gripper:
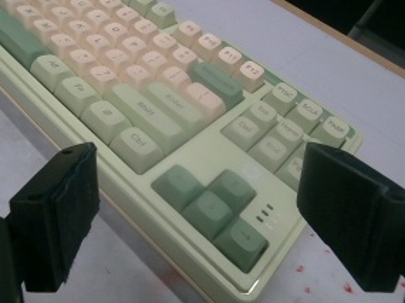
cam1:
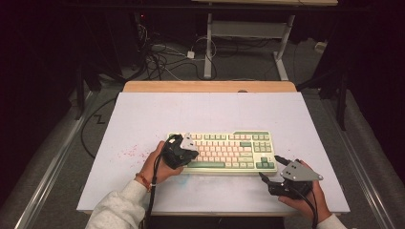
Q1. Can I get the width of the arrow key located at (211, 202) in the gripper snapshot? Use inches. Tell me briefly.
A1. Around 0.6 inches, I'd say.

